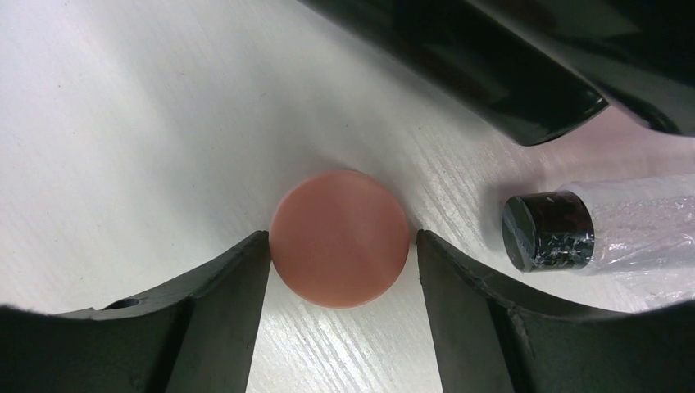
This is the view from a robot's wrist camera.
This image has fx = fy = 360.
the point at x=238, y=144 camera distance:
0.149 m
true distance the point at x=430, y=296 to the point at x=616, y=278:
0.091 m
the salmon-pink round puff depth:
0.137 m
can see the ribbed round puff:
no
